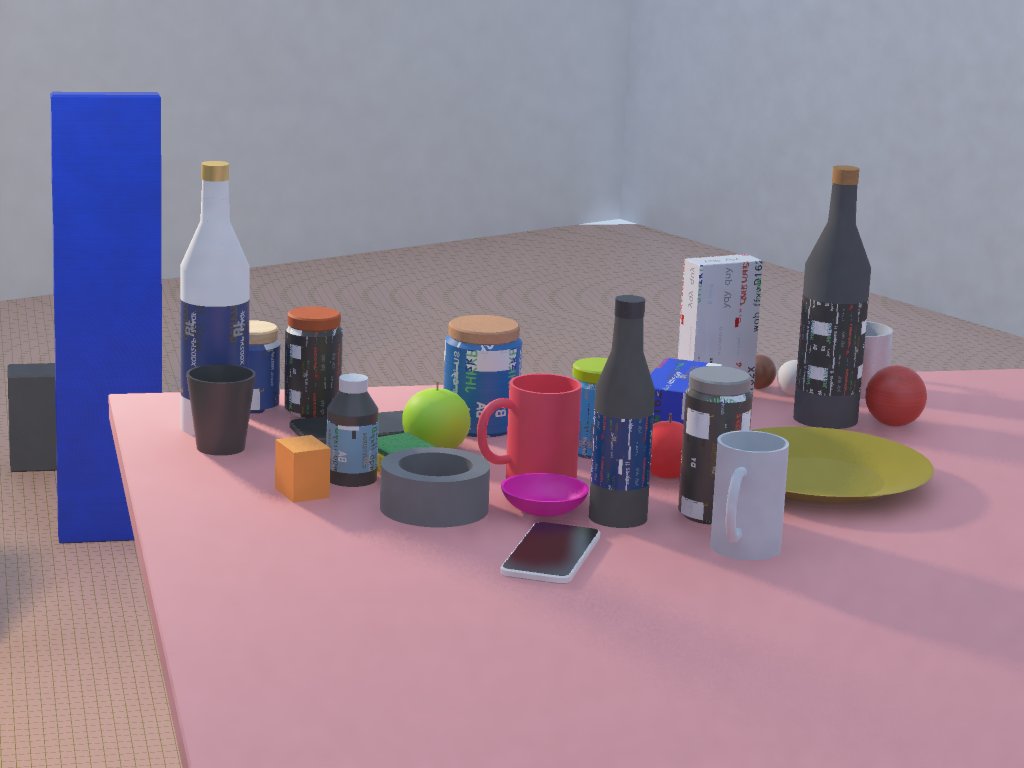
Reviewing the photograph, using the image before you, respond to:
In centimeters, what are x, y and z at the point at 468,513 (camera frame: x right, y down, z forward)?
(-4.4, 13.0, 227.6)

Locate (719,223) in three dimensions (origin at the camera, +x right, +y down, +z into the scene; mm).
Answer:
(646, -500, 7061)

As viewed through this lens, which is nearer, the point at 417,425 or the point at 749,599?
the point at 749,599

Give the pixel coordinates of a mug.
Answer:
(537, 425)

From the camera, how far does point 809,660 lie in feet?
6.50

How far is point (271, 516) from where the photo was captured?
2278 millimetres

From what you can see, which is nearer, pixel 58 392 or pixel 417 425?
pixel 417 425

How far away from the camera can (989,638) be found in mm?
2046

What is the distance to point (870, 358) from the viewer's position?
2.75 m

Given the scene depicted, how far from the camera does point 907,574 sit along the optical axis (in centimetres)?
219.3

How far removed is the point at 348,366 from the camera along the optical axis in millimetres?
5637

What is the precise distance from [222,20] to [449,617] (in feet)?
14.81

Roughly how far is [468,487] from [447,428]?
0.20 m

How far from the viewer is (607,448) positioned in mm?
2268

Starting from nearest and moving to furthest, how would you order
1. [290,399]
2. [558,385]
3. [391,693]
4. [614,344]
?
1. [391,693]
2. [614,344]
3. [558,385]
4. [290,399]

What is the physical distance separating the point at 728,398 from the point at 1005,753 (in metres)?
0.56

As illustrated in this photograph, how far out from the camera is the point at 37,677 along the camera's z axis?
3776mm

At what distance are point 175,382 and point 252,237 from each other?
3.921 ft
